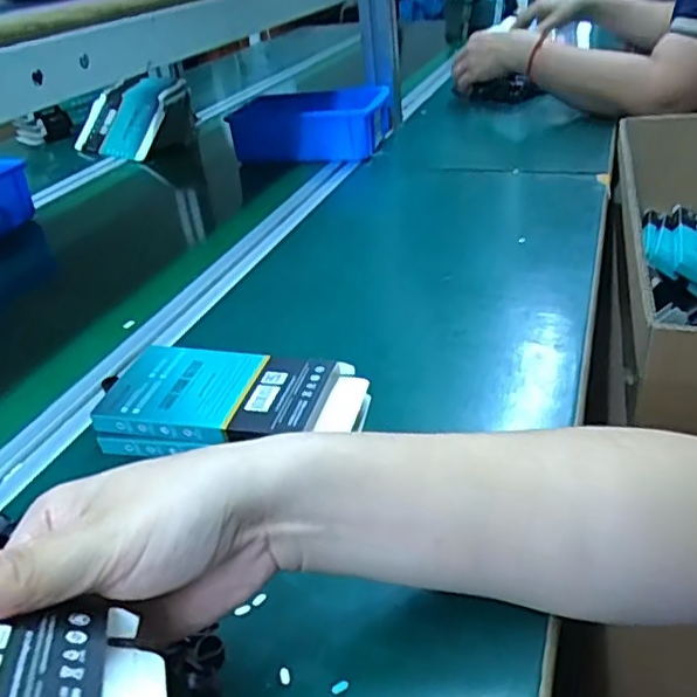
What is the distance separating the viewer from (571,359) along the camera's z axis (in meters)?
0.47

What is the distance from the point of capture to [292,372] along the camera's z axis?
17.06 inches

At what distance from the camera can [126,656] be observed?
0.734ft

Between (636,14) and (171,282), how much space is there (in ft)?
3.18

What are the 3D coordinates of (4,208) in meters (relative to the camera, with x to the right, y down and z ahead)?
(-0.379, -0.154, 0.765)

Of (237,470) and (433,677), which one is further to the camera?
(433,677)

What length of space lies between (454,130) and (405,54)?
0.90 metres

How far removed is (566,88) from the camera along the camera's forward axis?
0.93 metres

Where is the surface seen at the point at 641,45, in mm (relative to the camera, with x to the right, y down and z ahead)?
(583, -604, 1382)

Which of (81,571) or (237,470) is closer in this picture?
(81,571)

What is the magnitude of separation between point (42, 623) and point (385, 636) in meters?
0.15

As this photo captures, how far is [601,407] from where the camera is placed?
82.3 cm

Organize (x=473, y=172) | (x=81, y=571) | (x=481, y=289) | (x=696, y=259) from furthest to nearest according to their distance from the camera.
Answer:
(x=473, y=172), (x=696, y=259), (x=481, y=289), (x=81, y=571)

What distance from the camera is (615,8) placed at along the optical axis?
4.178ft

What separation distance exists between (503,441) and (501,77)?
0.88 meters

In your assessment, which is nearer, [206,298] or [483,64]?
[206,298]

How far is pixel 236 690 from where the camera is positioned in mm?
290

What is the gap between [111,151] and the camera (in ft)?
3.37

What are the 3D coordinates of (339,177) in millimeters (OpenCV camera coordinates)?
(-10, -205, 830)

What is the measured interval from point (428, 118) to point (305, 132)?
0.906 ft

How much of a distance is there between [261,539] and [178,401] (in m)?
0.18

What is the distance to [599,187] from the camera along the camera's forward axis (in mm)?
731

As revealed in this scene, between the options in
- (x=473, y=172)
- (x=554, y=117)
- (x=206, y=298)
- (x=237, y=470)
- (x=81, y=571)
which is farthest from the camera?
(x=554, y=117)
